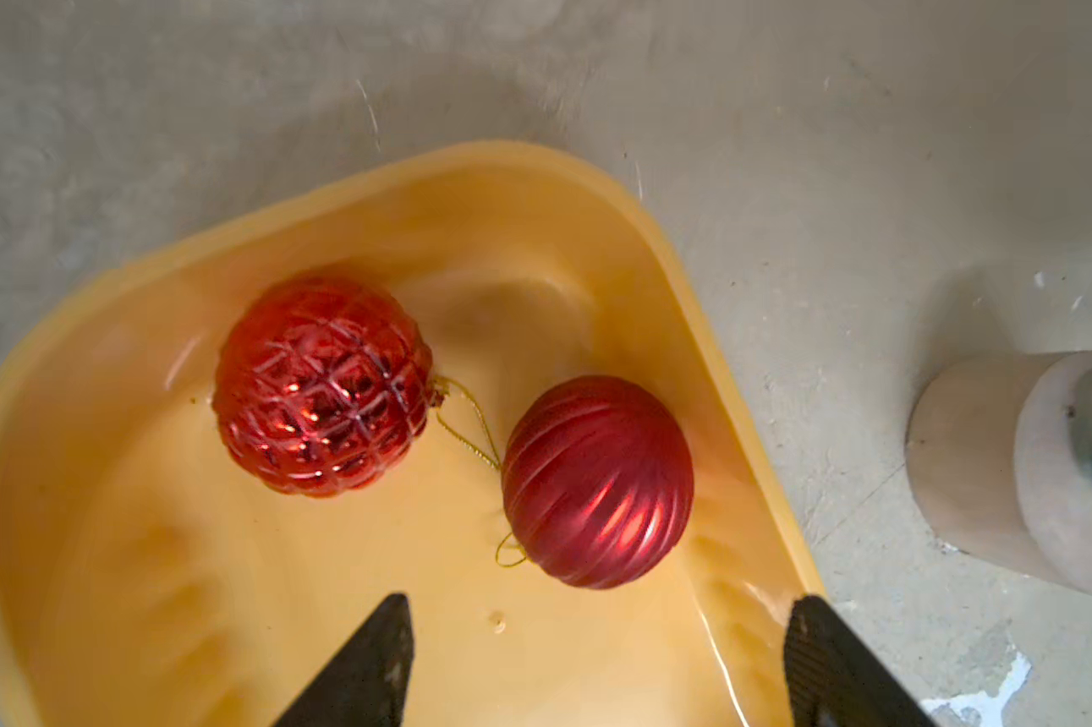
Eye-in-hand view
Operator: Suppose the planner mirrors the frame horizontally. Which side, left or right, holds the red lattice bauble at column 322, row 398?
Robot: Right.
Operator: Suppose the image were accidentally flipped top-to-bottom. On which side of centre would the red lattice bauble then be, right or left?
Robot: Left.
